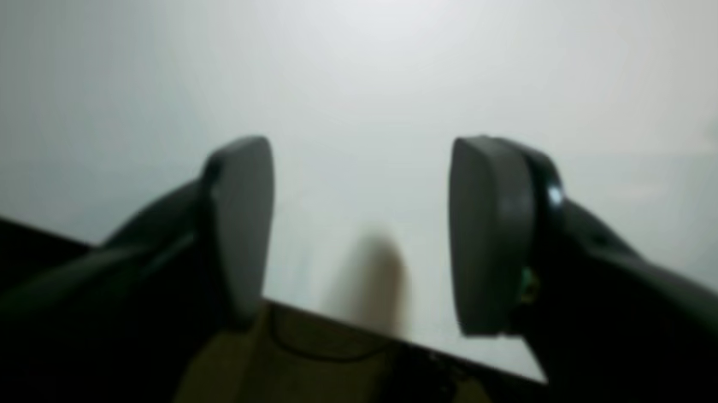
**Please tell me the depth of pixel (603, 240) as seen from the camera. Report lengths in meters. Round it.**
0.08 m

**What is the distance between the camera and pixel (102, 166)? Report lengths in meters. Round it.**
0.15 m

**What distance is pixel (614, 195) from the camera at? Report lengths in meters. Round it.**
0.17 m

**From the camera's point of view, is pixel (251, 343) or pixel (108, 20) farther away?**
Pixel (251, 343)

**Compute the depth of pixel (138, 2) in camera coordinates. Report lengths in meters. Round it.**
0.15 m

